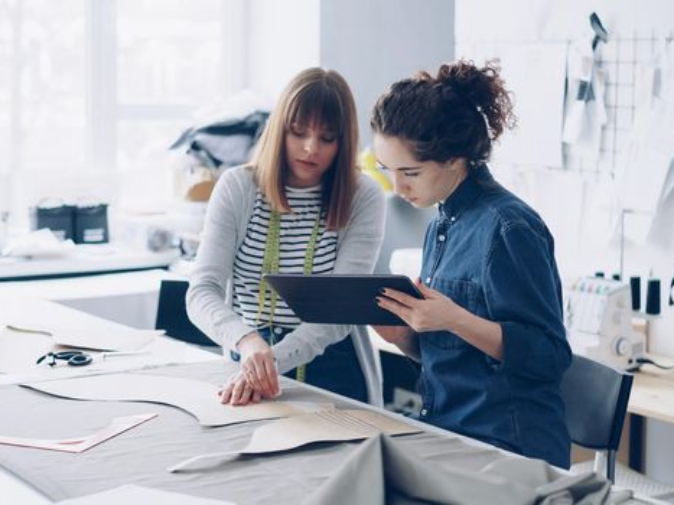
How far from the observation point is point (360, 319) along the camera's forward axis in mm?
2016

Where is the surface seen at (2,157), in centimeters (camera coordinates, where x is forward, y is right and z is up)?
(416, -126, 35)

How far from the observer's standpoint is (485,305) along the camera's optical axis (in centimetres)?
194

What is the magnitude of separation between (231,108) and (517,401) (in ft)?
8.55

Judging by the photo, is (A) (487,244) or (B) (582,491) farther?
(A) (487,244)

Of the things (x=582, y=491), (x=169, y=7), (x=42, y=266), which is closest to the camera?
(x=582, y=491)

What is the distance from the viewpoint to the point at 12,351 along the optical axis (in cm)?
236

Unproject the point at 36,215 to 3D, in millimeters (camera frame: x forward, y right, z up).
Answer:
(4115, -1113, 137)

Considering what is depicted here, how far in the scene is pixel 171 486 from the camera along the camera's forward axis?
1.54 m

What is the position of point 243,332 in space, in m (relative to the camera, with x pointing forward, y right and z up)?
(2.22, -0.19, -0.16)

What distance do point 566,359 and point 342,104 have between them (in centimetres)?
79

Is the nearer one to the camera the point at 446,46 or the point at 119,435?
the point at 119,435

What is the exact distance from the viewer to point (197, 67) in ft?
15.2

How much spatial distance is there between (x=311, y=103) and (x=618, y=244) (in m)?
1.33

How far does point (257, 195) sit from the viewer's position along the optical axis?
8.10 feet

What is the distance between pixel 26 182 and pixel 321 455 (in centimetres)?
276

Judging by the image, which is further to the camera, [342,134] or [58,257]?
[58,257]

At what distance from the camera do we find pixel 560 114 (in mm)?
3463

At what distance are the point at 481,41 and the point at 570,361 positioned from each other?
1.96 metres

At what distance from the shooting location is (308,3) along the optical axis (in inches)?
172

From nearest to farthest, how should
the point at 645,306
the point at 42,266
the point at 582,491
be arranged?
the point at 582,491 → the point at 645,306 → the point at 42,266

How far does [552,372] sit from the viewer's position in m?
1.93

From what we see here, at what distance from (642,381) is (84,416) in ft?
5.57
